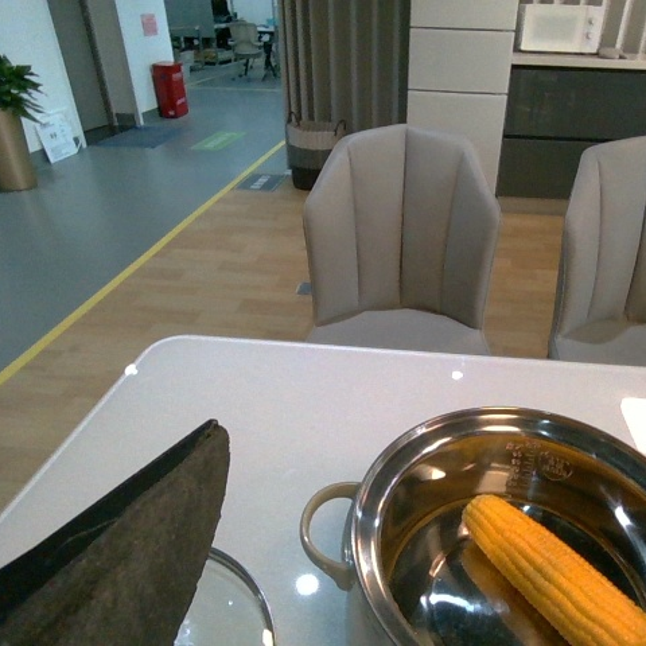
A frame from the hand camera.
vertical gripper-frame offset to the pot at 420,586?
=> In the wrist camera image, the vertical offset of the pot at 420,586 from the gripper's pointing line is 12.2 inches down.
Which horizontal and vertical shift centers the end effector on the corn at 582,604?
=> The lateral and vertical move bringing the gripper in line with the corn at 582,604 is 4.6 inches to the right and 10.8 inches down.
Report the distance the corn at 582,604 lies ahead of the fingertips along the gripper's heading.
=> Along the gripper's pointing direction, the corn at 582,604 lies ahead of the fingertips by 5.7 inches.
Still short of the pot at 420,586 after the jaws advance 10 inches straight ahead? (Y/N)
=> N
